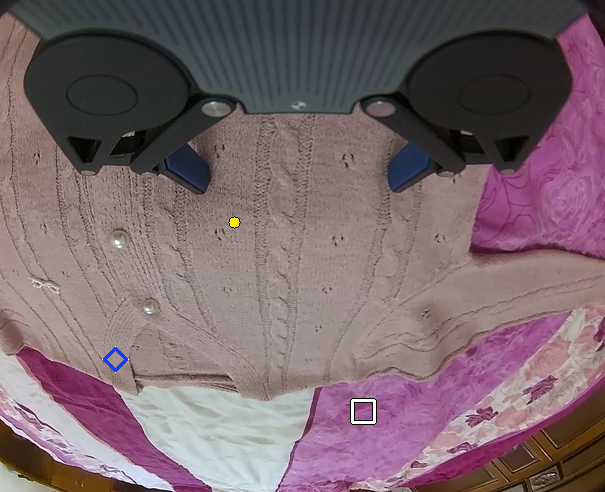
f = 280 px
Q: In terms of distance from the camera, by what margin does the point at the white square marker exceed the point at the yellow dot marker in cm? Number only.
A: 22.9
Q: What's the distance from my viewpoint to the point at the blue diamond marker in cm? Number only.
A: 25.2
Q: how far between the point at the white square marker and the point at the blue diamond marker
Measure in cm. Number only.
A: 35.9
